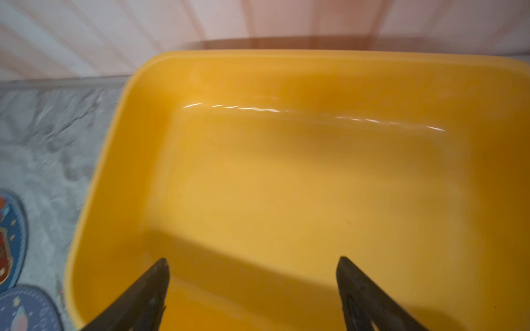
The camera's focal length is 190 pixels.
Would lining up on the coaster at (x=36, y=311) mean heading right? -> No
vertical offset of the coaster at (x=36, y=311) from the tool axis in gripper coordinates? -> Down 19.3 cm
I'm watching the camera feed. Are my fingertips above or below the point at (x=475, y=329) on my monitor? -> Above
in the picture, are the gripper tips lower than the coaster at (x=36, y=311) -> No
